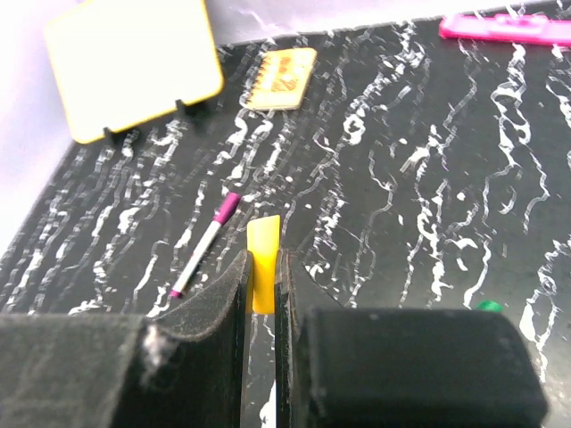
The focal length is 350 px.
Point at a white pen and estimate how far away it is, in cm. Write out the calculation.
Position in the image: (227, 209)
Edges: (173, 296), (236, 194)
Size in pixels = sqrt((236 - 173)^2 + (296 - 194)^2) = 120 px
Real size: about 14.1 cm
Distance from the camera = focal length * real size / size in pixels = 350 * 14.1 / 120 = 41.1 cm
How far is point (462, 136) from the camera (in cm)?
35.6
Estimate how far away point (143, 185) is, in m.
0.531
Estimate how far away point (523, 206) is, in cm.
30.4
